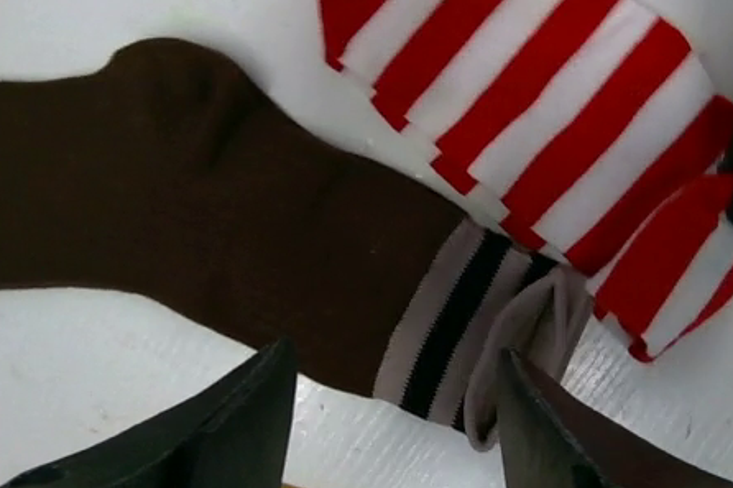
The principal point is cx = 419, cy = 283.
Give the coordinates of the sock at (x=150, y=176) relative to where the fingertips meet when the gripper is closed, in metres, camera axes x right, y down, z forward.

(-0.093, -0.057, 0.086)

